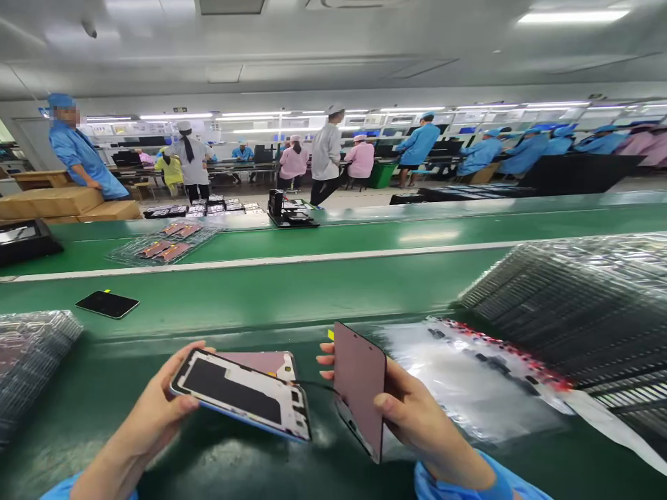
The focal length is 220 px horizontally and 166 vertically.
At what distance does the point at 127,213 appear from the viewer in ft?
4.771

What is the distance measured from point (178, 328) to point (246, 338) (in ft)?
0.518

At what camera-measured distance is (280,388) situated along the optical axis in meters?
0.268

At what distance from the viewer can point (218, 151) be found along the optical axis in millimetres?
3957

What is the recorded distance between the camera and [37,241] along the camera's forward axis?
1.490 ft

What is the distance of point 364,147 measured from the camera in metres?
4.275

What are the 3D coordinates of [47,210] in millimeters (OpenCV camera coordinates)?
(-2179, -440, 1030)

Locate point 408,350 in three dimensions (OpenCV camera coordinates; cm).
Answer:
(12.8, 25.3, 50.2)

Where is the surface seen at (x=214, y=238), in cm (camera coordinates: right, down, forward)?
(-46.7, -6.7, 80.8)

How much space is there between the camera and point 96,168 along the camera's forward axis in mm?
1394

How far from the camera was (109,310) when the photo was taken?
15.07 inches

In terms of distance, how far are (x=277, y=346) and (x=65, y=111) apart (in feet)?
8.970

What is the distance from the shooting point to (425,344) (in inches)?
20.37

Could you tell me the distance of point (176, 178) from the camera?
3.160 meters
